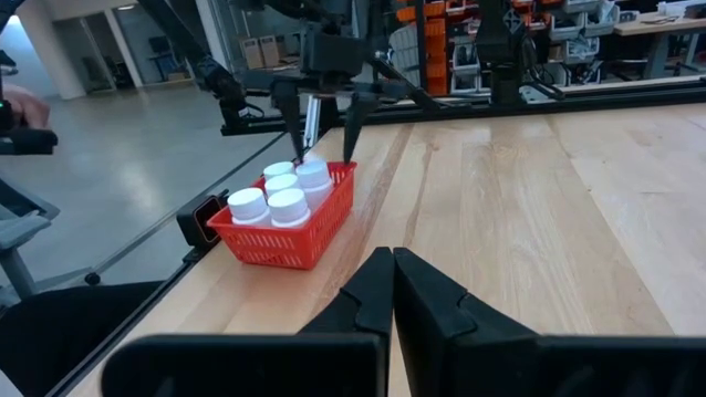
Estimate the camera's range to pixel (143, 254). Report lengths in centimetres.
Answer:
202.8
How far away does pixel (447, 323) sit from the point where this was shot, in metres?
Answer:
0.061
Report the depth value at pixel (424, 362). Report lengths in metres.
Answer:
0.071
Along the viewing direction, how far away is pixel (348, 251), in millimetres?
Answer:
375
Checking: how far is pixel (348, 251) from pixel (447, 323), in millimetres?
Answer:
316
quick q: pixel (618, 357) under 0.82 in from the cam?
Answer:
no
